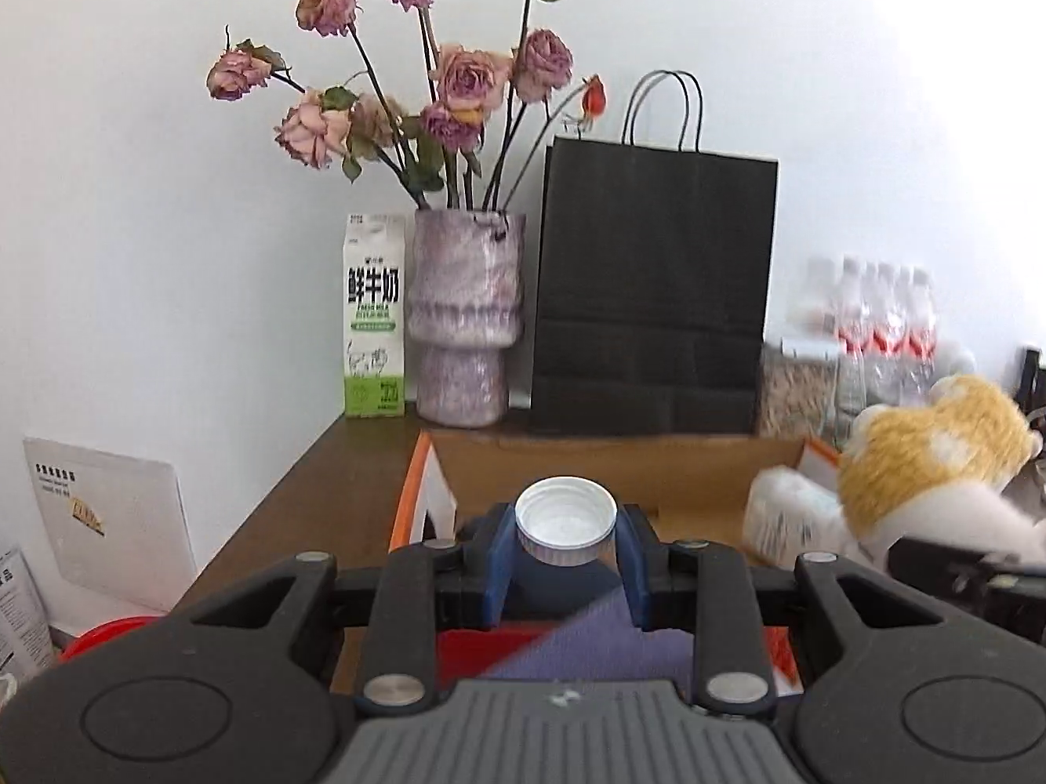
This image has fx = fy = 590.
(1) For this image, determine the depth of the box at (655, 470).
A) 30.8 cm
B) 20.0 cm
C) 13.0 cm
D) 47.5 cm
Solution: D) 47.5 cm
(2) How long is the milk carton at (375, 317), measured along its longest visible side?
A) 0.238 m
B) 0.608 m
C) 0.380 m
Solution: A) 0.238 m
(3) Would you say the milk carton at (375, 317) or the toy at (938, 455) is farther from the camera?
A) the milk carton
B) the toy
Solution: A) the milk carton
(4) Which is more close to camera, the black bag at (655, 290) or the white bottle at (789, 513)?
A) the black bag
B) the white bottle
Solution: B) the white bottle
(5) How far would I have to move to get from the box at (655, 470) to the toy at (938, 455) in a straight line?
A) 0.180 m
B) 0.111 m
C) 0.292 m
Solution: C) 0.292 m
